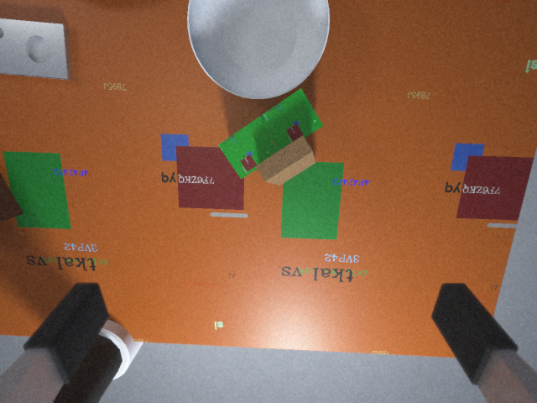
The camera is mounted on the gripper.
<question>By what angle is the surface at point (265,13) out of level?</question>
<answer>0 degrees</answer>
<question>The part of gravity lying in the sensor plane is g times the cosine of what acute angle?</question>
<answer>75 degrees</answer>
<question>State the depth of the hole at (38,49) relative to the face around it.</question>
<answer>0.4 cm</answer>
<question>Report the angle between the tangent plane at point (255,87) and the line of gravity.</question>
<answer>50 degrees</answer>
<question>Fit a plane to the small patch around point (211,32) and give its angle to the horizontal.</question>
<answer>35 degrees</answer>
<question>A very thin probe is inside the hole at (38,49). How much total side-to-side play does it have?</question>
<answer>2.7 cm</answer>
